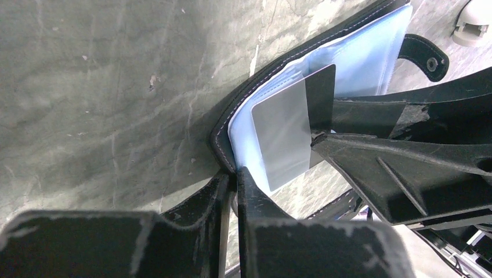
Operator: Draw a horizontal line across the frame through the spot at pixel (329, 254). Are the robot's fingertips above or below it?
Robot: above
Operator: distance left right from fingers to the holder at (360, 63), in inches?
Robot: right: 3.0in
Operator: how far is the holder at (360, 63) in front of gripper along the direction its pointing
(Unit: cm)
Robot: roughly 5.4cm
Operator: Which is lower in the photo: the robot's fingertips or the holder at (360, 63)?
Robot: the robot's fingertips
